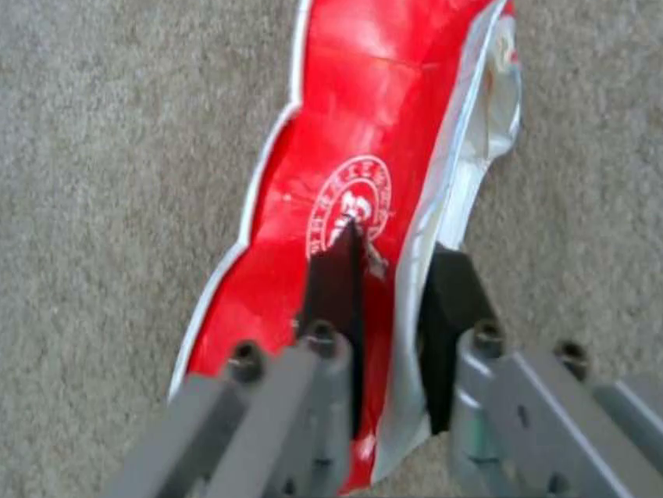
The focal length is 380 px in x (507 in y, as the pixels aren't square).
Which object, the spot at pixel (176, 69) or the flattened red wrapper @ (350, 165), has more distance to the camera?
Answer:
I think the spot at pixel (176, 69).
Give me the range from the camera to the spot at pixel (334, 322).
Answer:
It's roughly 3.4 inches from the lens.
how far apart the spot at pixel (321, 195) and the flattened red wrapper @ (350, 165)
Answer:
~0.5 inches
What's the z-distance of the spot at pixel (222, 145) from the camera?
Answer:
It's roughly 6.0 inches from the lens.
Give me the range from the camera to the spot at pixel (297, 223).
Answer:
5.2 inches, roughly.
Estimate the distance from the camera to the spot at pixel (508, 231).
Answer:
Roughly 5.0 inches from the viewpoint.
